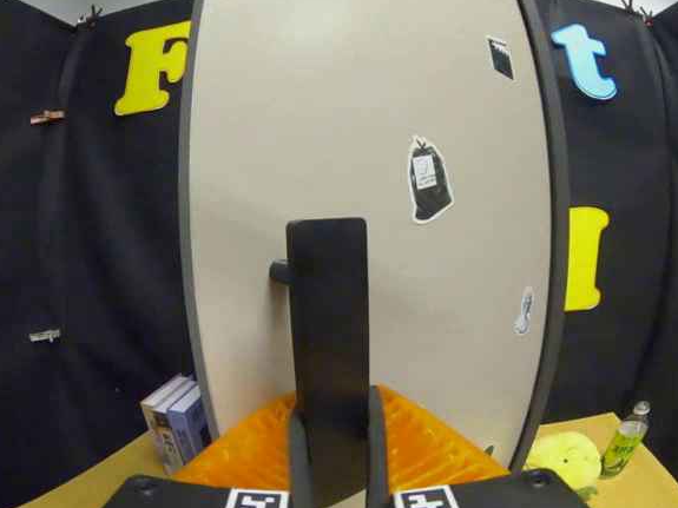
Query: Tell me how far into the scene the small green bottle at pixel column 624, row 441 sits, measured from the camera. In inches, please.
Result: Around 18 inches.
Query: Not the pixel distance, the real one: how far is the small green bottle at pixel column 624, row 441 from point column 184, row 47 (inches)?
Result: About 54 inches.
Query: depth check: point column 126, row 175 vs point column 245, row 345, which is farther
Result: It would be point column 126, row 175.
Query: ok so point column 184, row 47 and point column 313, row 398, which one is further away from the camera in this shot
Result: Farther: point column 184, row 47
